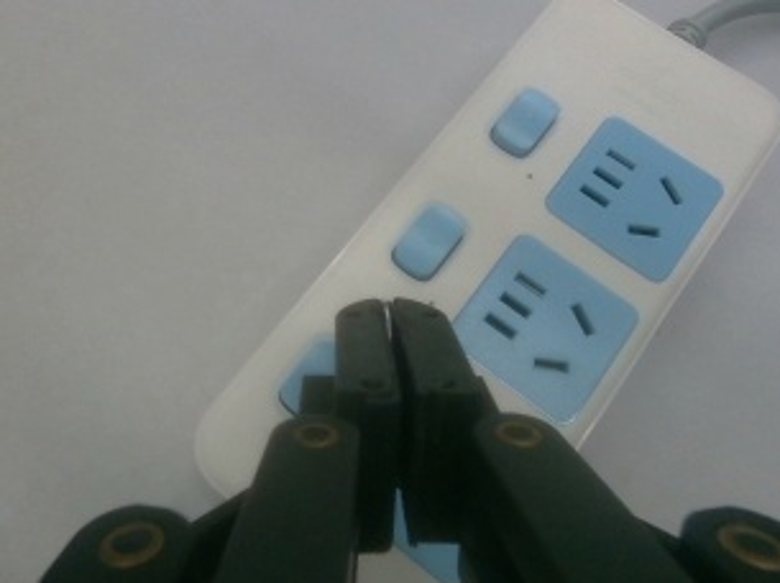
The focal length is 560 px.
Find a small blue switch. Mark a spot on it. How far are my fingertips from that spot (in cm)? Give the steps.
Where the fingertips would meet: pixel (380, 339), depth ≈ 11.2 cm
Small blue switch: pixel (520, 129), depth ≈ 14.0 cm
Ahead = object depth − fingertip depth = 14.0 − 11.2 = 2.8 cm
Right of the fingertips ≈ 3.7 cm
Down from the fingertips ≈ -5.1 cm
Straight-line distance = √(ahead² + right² + down²) = √(2.8² + 3.7² + (-5.1)²) = 6.9 cm
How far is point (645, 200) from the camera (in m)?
0.137
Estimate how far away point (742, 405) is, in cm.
15.4
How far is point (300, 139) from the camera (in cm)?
17.3
